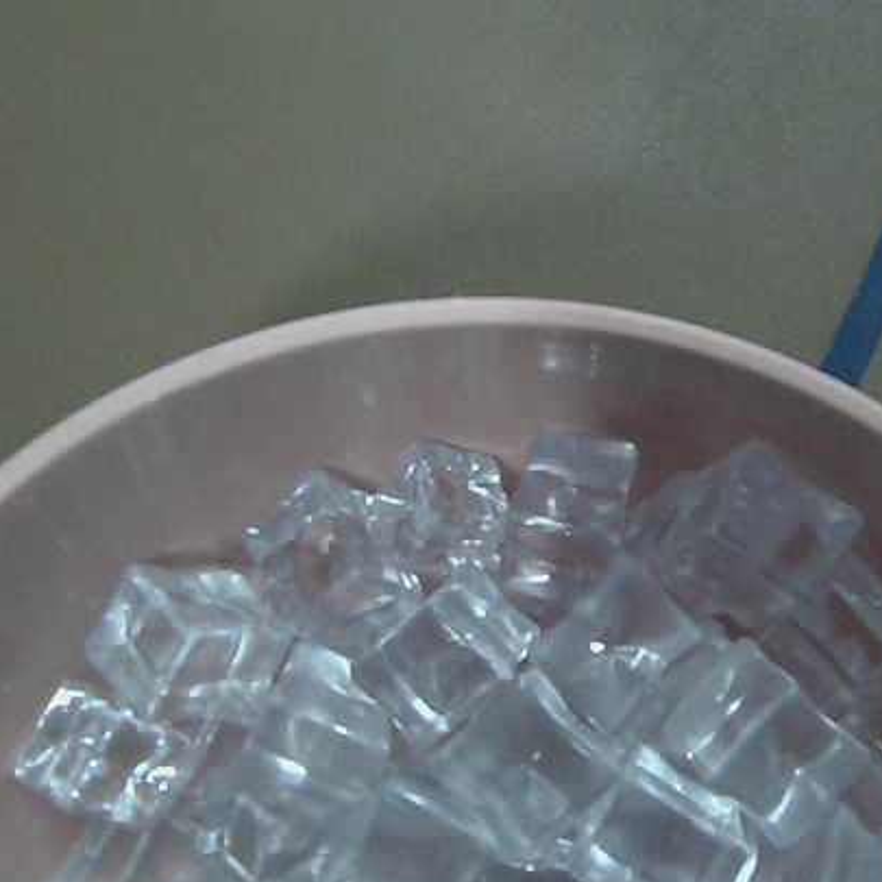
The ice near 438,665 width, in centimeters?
~2.0cm
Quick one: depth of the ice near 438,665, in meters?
~0.177m
